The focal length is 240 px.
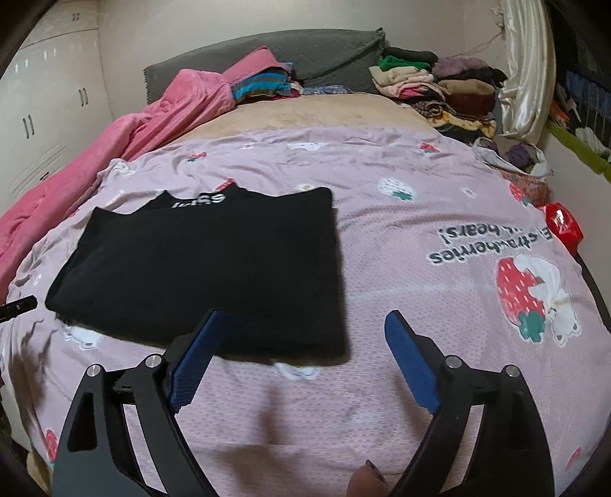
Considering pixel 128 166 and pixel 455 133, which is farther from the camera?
pixel 455 133

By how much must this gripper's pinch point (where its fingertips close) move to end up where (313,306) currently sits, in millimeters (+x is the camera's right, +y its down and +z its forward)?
(6, 9, 59)

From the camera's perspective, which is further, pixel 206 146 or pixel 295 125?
pixel 295 125

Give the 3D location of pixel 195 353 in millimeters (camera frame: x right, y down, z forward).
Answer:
(-42, 40, 78)

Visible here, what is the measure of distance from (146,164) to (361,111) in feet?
2.91

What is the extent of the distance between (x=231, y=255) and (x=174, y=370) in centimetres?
17.8

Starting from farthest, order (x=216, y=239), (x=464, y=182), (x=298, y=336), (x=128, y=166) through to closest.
(x=128, y=166)
(x=464, y=182)
(x=216, y=239)
(x=298, y=336)

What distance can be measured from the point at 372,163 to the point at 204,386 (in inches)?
17.36

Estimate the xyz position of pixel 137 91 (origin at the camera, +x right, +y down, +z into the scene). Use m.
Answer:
(-1.760, -1.686, 1.536)

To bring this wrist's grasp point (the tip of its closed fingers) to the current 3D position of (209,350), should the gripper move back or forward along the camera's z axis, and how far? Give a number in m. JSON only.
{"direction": "back", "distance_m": 0.037}

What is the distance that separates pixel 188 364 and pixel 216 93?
1509 millimetres

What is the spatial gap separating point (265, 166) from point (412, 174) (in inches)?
11.00

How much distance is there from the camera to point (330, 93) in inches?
55.96

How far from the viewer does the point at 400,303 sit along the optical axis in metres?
0.20

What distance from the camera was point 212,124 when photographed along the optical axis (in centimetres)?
96.0

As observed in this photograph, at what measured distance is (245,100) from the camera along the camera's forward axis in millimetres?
1339

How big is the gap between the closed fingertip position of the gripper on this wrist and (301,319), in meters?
0.05

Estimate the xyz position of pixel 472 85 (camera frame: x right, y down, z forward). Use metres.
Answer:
(1.171, -1.151, 0.987)

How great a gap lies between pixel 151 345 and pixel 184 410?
7.5 centimetres

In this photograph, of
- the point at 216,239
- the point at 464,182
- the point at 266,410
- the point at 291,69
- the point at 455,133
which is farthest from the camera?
the point at 291,69

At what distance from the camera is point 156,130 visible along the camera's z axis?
0.77m

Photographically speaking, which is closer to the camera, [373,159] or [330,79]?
[373,159]

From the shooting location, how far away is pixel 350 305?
20.0 centimetres

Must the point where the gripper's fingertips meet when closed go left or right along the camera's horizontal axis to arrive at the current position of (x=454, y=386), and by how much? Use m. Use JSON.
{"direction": "right", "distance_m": 0.048}

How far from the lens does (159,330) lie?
0.18 meters

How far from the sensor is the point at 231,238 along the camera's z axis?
0.840ft

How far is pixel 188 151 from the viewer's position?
57.1 cm
